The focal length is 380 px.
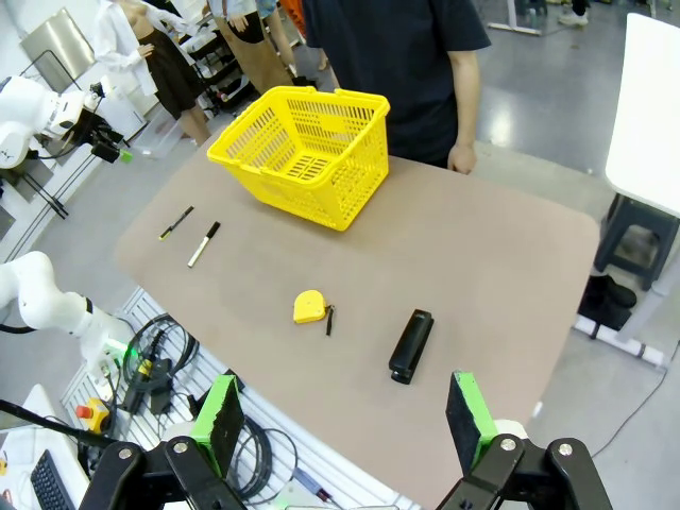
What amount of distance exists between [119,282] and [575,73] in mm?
3658

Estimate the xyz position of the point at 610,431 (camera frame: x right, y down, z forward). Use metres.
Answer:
(1.012, 0.626, 1.090)

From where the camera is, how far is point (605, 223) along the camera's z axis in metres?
1.570

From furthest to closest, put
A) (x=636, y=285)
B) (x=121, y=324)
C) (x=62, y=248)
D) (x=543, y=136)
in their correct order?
(x=62, y=248) → (x=543, y=136) → (x=636, y=285) → (x=121, y=324)

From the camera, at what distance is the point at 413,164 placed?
2.788 ft

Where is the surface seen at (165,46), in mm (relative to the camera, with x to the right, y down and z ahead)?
(-1085, -1359, 1956)

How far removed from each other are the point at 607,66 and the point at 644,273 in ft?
6.362

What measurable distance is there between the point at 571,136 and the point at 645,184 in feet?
5.229

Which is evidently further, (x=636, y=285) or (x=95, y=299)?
(x=95, y=299)

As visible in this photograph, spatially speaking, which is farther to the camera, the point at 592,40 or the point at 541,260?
the point at 592,40

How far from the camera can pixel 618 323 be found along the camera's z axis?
4.077 ft

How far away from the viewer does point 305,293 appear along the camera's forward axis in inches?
28.43

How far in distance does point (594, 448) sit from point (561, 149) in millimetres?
1613

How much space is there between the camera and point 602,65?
2187 mm

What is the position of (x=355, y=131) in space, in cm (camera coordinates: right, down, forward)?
(3.5, -29.6, 82.2)

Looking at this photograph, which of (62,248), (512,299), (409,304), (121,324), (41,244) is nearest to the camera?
(512,299)

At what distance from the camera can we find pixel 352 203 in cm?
76.1

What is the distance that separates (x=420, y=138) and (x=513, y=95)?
70.29 inches

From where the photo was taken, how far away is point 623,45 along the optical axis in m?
2.260

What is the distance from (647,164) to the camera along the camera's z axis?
0.661 m

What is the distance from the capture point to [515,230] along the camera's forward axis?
675mm

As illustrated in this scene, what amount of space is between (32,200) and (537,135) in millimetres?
4845
